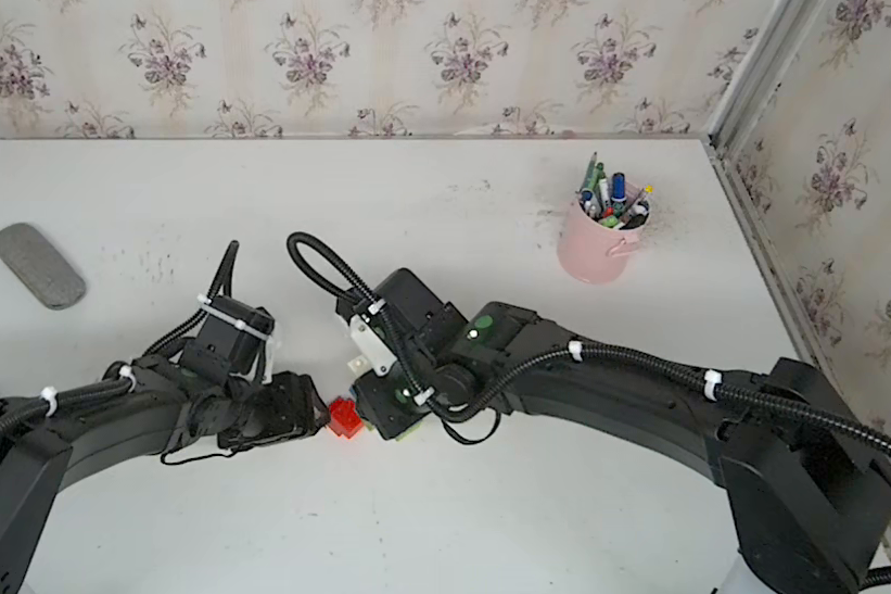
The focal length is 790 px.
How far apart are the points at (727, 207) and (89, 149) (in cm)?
96.5
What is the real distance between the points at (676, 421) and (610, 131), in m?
0.84
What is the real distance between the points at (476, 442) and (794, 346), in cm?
53.4
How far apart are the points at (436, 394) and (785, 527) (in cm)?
26.4
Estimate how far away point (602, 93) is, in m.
1.22
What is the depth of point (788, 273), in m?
1.13
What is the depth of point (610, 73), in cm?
119.2
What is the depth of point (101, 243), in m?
1.09
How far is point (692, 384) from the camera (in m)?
0.51
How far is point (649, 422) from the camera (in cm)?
51.8
